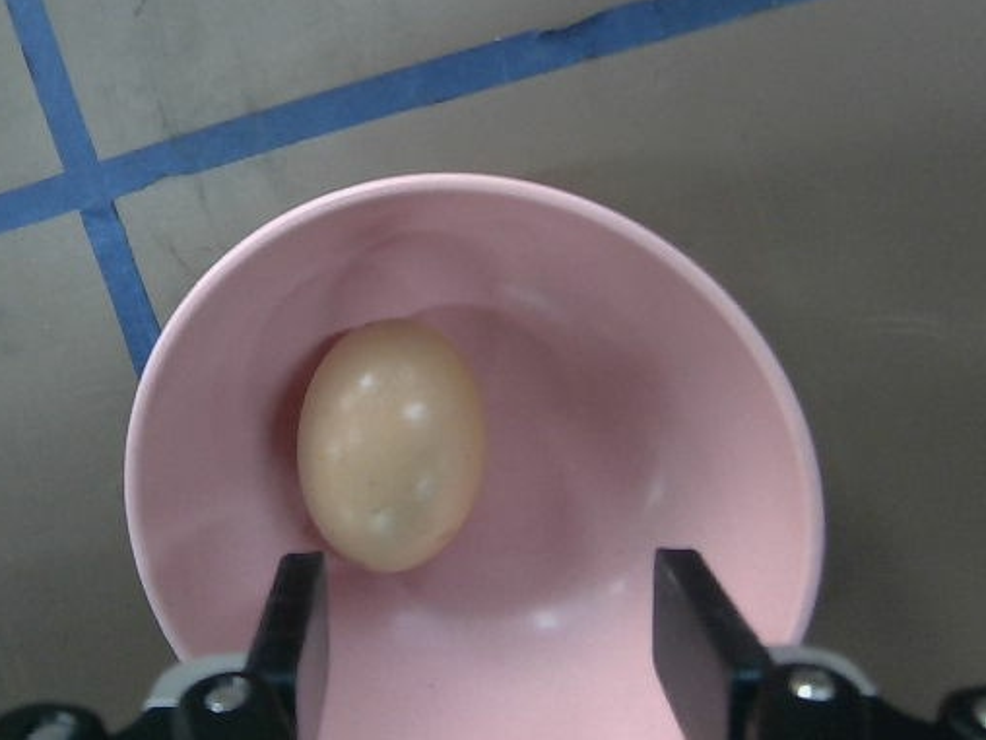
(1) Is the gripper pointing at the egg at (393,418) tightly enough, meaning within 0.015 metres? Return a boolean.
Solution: false
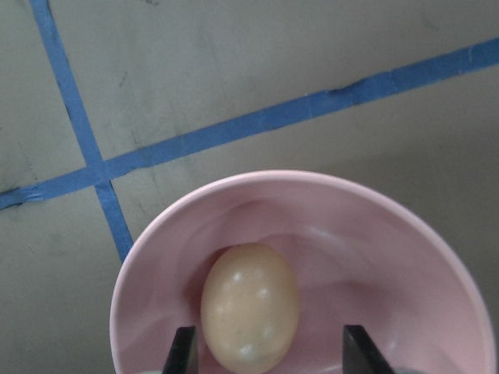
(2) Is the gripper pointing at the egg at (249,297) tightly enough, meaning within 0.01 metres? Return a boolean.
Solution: false
